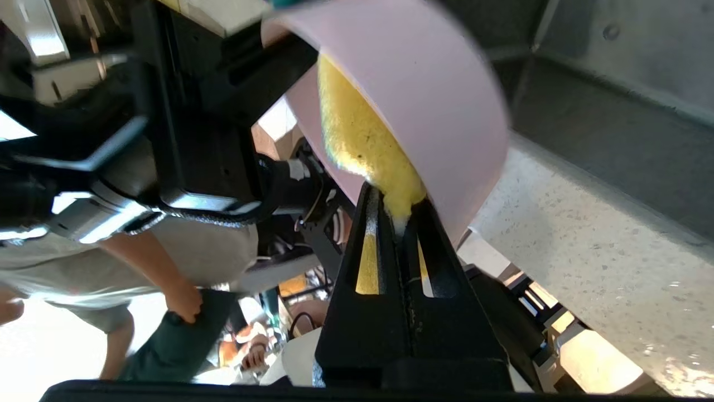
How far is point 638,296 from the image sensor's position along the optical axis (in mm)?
244

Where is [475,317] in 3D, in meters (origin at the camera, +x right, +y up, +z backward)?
(0.026, -0.025, -0.079)

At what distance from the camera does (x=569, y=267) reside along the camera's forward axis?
280 millimetres

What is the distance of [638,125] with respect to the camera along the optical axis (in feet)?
1.177

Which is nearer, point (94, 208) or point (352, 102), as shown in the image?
point (352, 102)

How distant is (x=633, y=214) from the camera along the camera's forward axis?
23.5cm

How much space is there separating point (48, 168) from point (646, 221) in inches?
13.36

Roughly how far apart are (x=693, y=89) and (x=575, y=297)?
0.250 meters

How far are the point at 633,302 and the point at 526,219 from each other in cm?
9.1

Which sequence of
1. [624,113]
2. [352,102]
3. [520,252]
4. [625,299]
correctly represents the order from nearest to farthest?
[352,102] < [625,299] < [520,252] < [624,113]

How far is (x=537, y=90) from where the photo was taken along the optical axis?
42.5 centimetres

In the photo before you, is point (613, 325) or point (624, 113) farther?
point (624, 113)

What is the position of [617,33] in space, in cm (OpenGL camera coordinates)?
(28.1, 18.2, -38.3)

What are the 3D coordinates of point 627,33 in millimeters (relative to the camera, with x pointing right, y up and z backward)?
(287, 178, -376)

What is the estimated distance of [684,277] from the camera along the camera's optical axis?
0.220 meters

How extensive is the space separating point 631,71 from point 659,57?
25mm

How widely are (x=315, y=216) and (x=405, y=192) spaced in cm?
48.3

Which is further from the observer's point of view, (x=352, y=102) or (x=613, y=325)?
(x=613, y=325)

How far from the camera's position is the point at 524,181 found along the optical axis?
0.951ft

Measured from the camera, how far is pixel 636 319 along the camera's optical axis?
250mm

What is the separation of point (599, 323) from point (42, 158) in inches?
14.33

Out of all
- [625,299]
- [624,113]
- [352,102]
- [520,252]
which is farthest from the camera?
[624,113]

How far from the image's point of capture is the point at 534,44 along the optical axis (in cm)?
45.9
